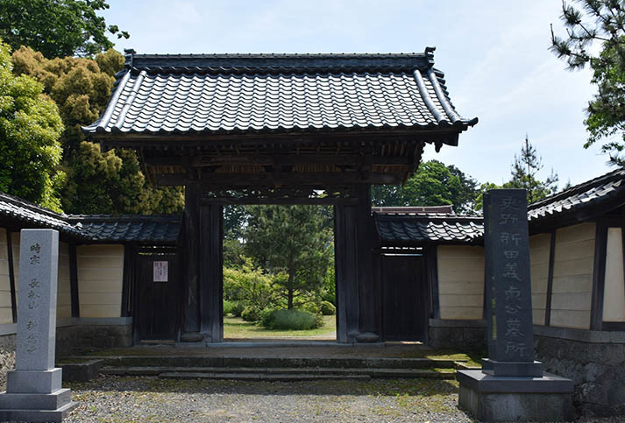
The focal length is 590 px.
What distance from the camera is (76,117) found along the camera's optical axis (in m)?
19.9

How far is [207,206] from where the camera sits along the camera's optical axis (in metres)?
12.5

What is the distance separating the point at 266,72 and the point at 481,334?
7613 millimetres

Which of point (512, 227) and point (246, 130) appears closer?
point (512, 227)

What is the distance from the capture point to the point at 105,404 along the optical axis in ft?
27.4

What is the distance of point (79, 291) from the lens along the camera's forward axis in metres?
12.2

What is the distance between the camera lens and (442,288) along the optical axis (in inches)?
495

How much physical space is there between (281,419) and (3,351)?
4.51 metres

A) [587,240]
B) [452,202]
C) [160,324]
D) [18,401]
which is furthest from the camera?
[452,202]

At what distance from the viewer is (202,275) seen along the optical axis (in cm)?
1241

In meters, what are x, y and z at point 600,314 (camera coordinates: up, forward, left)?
(-1.44, 8.67, -4.00)

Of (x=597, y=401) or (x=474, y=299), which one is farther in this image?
(x=474, y=299)

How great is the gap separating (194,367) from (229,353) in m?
0.80

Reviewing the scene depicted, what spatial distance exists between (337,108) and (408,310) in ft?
15.4

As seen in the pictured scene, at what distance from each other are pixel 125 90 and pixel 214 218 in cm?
344

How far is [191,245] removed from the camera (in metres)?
12.4

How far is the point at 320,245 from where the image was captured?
22460 mm

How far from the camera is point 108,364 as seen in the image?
1044 centimetres

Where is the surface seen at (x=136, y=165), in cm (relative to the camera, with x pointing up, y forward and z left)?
(170, 2116, 643)

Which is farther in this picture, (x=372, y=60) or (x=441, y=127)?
(x=372, y=60)

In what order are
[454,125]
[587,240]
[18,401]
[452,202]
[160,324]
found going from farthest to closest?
[452,202], [160,324], [454,125], [587,240], [18,401]

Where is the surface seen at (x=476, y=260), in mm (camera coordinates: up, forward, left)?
(-1027, 12828, -3433)

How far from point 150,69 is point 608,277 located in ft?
34.5
